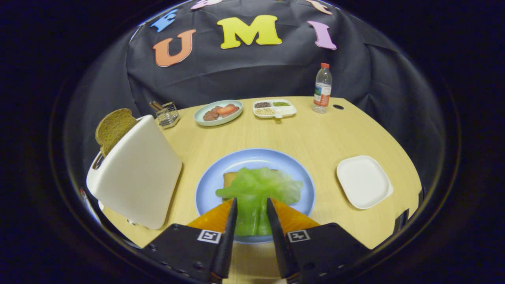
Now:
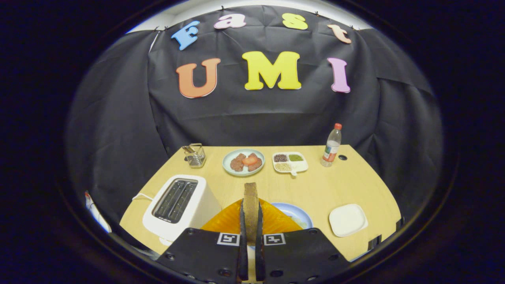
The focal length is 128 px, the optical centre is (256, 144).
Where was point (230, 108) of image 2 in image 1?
[206, 67]
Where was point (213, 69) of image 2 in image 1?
[188, 38]
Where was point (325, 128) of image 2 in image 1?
[314, 82]
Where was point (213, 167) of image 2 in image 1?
[185, 124]
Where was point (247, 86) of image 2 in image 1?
[223, 46]
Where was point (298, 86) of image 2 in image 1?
[278, 41]
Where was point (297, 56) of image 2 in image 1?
[275, 18]
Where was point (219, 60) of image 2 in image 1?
[194, 30]
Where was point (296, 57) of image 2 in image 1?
[274, 19]
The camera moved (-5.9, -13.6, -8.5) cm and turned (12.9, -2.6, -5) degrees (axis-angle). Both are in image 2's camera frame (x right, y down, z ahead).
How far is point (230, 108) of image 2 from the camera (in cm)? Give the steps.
Match in image 1: (206, 67)
Lens distortion: too large to triangulate
Depth by eye ~ 77.2 cm
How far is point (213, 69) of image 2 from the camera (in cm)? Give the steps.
Match in image 1: (188, 38)
Lens distortion: too large to triangulate
Depth by eye ~ 64.8 cm
